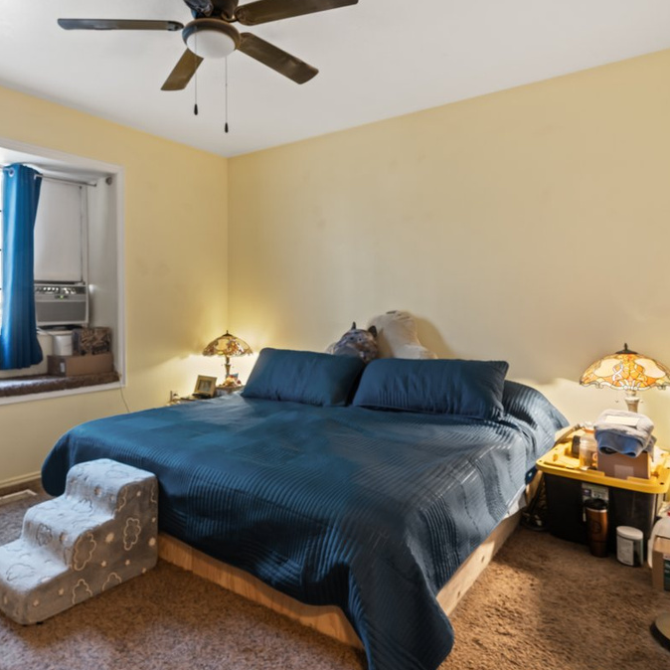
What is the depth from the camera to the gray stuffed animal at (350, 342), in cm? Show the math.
Opposite edges: (327, 351), (378, 351)
Physical span across the line of sight ≈ 37.2 cm
Span in pixels = 378 − 327 = 51 px
Focal length ≈ 510 px
Depth = focal length × physical span ÷ span in pixels = 510 × 37.2 ÷ 51 = 372.0 cm
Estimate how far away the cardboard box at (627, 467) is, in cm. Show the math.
Opposite edges: (597, 465), (650, 466)
Physical span across the line of sight ≈ 25.3 cm
Span in pixels = √((650 − 597)² + (466 − 465)²) = 53 px
Depth = focal length × physical span ÷ span in pixels = 510 × 25.3 ÷ 53 = 243.5 cm
